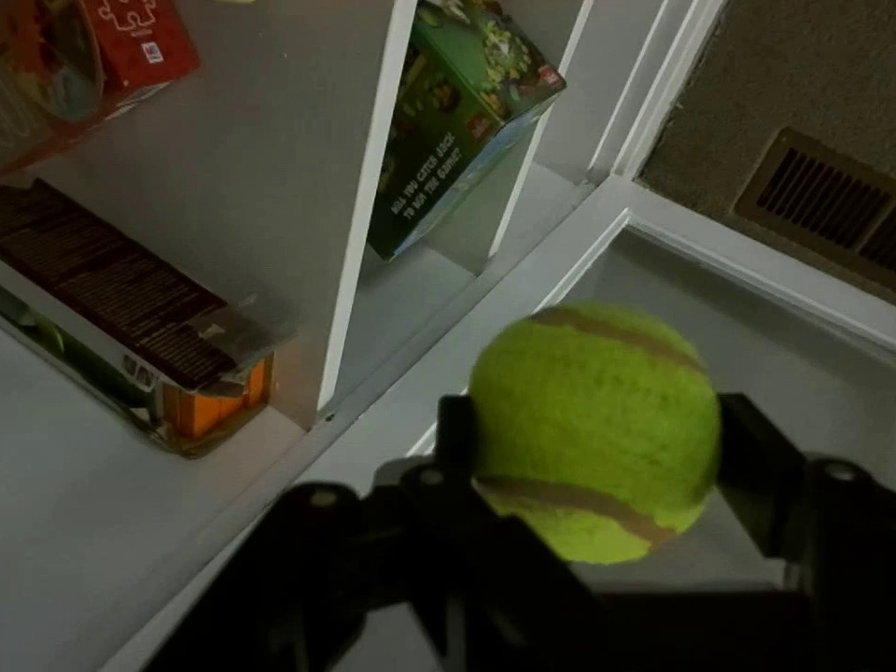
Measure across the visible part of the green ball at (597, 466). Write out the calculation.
Actual span ≈ 6.0 cm
Edges: (585, 302), (605, 565)
Span in the image = √((605 - 585)² + (565 - 302)²) = 264 px
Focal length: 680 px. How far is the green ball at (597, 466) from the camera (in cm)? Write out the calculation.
Distance from the camera = focal length · actual span / span in the image = 680 · 6.0 / 264 = 15.5 cm
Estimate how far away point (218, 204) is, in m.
0.461
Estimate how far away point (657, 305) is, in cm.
79.4
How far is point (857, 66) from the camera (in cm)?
82.4
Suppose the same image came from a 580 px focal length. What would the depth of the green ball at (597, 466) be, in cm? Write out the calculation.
Distance from the camera = focal length · actual span / span in the image = 580 · 6.0 / 264 = 13.2 cm
